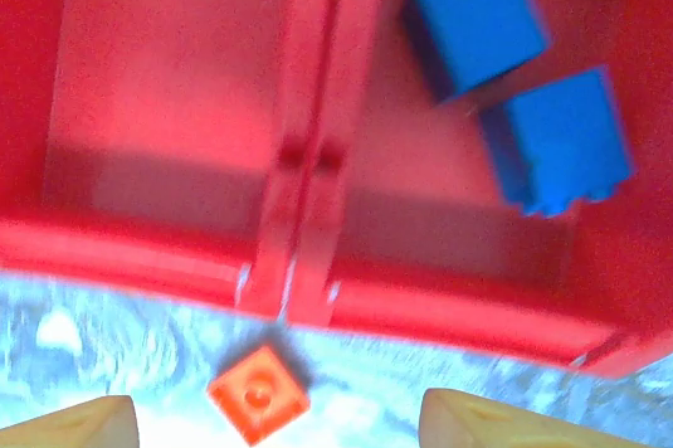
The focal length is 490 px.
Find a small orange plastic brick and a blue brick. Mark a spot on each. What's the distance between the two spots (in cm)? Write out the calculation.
Small orange plastic brick: pixel (259, 394), depth ≈ 20.8 cm
Blue brick: pixel (555, 139), depth ≈ 16.2 cm
Offset in the image plane ≈ 14.1 cm
Depth offset = 20.8 - 16.2 = 4.6 cm
Total distance = sqrt(offset in the image plane^2 + depth offset^2) = sqrt(14.1^2 + 4.6^2) = 14.8 cm
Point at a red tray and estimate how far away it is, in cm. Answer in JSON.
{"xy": [189, 113], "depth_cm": 20.3}
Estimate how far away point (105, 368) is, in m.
0.217
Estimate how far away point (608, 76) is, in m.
0.185
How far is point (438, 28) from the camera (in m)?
0.166
